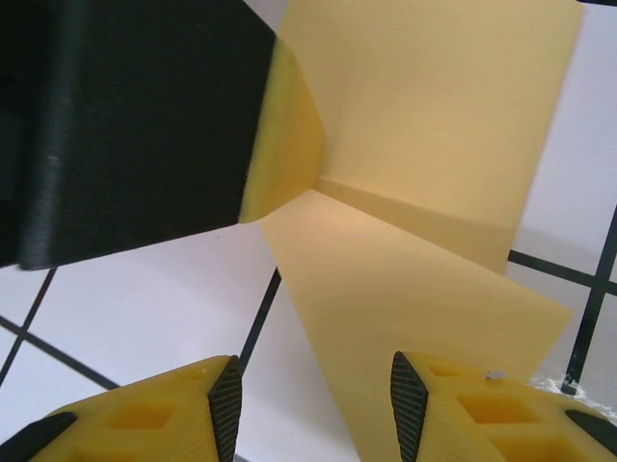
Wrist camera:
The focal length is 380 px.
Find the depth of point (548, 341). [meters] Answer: Maybe 0.118 meters.
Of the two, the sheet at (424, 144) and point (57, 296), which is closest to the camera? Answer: The closer one is the sheet at (424, 144).
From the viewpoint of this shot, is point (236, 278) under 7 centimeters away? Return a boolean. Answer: False
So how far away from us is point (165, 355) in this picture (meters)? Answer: That's 0.147 meters.
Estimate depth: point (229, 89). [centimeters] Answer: I'd estimate 6.4 centimeters.
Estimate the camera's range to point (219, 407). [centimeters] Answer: Depth: 8.1 centimeters.
